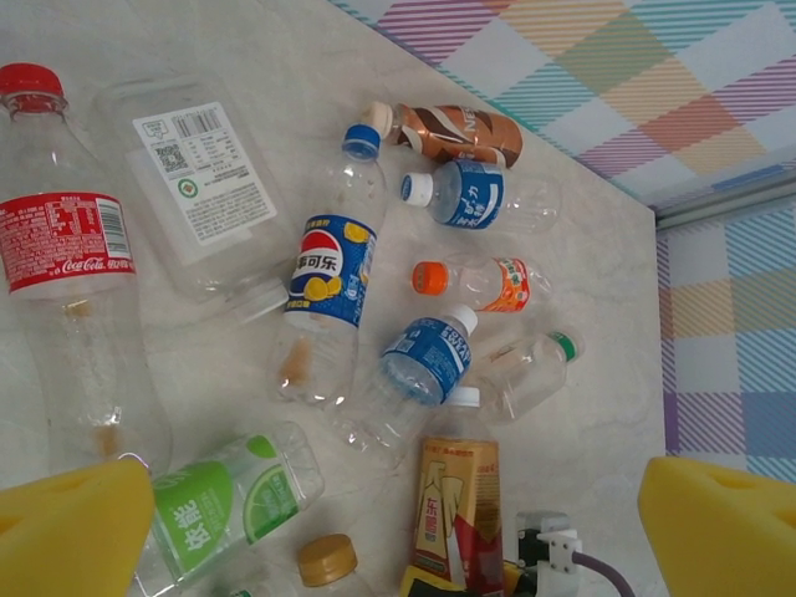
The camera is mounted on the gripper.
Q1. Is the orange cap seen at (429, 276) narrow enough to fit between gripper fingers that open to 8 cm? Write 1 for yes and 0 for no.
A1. 1

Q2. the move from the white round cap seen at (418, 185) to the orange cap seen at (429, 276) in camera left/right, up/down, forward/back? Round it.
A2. right 1 cm, down 8 cm, back 2 cm

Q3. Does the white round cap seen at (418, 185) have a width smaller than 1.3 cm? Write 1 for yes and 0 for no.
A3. 0

